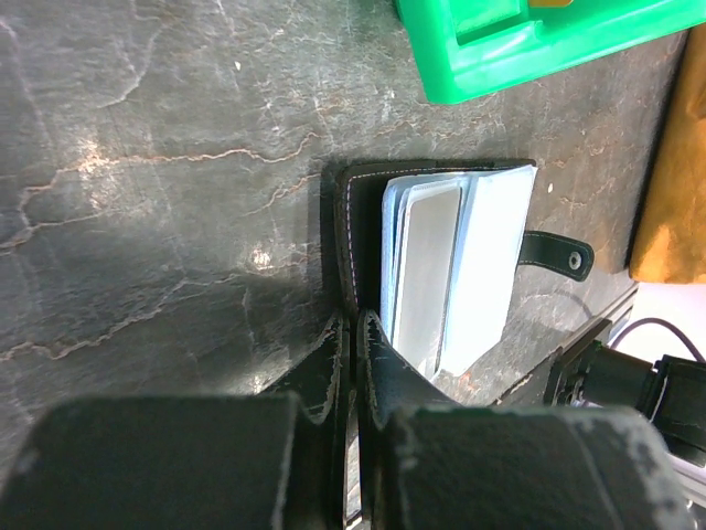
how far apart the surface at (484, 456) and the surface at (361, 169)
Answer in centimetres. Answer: My estimate is 11.4 cm.
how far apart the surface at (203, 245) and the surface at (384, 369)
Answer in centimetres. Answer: My estimate is 5.3 cm.
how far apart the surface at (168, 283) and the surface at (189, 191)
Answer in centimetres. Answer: My estimate is 2.2 cm.
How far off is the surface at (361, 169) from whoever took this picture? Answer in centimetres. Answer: It's about 13.5 cm away.
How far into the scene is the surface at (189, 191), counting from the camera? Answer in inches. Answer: About 4.0 in from the camera.
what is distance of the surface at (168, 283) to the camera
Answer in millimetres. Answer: Roughly 102 mm.
